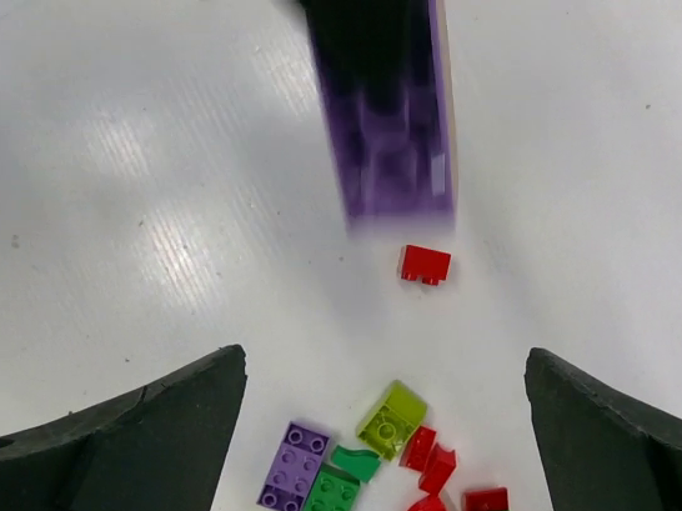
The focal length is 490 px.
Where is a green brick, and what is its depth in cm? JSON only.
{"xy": [334, 492], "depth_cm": 34.7}
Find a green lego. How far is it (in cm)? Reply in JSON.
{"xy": [392, 421], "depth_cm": 35.1}
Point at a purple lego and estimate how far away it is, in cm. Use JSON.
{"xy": [300, 455], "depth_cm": 34.3}
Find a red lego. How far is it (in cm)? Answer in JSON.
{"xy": [425, 262], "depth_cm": 33.7}
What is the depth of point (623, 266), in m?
0.387
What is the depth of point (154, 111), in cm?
34.1
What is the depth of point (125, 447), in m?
0.086
